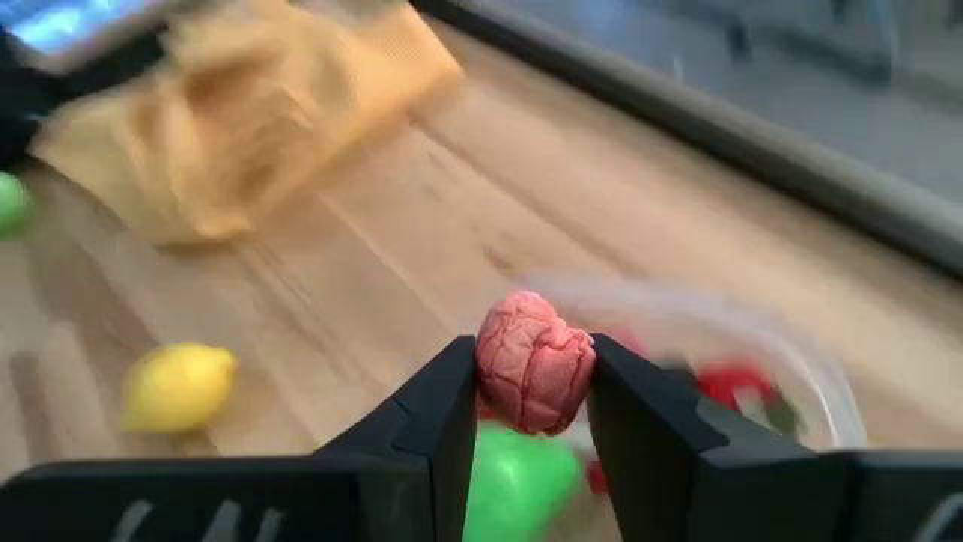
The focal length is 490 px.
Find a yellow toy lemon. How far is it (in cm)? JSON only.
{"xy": [182, 377], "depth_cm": 25.0}
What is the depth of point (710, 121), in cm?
31.9
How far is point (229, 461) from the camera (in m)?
0.037
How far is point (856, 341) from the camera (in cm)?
23.6
